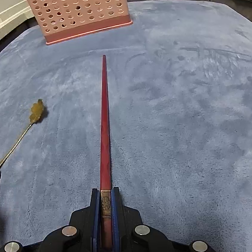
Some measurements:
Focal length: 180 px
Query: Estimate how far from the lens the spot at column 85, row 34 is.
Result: It's roughly 33.3 centimetres from the lens.
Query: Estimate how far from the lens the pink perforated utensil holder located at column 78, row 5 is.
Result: It's roughly 28.7 centimetres from the lens.
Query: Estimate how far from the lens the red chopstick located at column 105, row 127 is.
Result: It's roughly 16.3 centimetres from the lens.
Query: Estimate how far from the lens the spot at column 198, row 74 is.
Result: It's roughly 19.8 centimetres from the lens.
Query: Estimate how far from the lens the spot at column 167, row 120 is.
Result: It's roughly 16.0 centimetres from the lens.
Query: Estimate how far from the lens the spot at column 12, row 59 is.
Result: It's roughly 35.4 centimetres from the lens.
